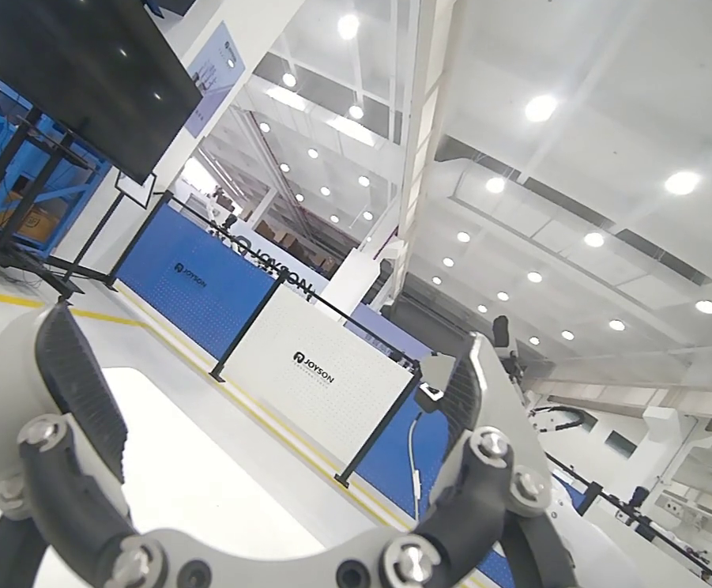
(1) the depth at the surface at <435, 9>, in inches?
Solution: 171.8 inches
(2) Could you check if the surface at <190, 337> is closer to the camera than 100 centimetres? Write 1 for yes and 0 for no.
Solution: 0
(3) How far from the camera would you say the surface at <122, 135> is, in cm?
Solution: 220.2 centimetres
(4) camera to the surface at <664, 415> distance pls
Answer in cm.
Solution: 574.0 centimetres
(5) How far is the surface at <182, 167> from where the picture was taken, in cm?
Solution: 346.2 centimetres
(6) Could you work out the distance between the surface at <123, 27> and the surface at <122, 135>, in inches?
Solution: 23.6 inches
